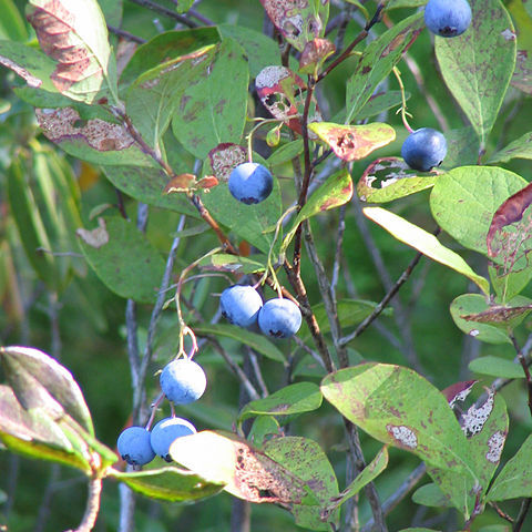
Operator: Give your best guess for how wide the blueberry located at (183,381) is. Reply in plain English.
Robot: The breadth of the blueberry located at (183,381) is about 1.0 cm.
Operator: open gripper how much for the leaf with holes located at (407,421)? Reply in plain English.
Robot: The physical width of the leaf with holes located at (407,421) comes out to 1.5 cm.
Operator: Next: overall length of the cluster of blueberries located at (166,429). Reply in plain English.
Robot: In the real world, the longest dimension of the cluster of blueberries located at (166,429) is about 2.6 cm.
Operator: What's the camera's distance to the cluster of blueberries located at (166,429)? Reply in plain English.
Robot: The distance from the camera to the cluster of blueberries located at (166,429) is 26.2 cm.
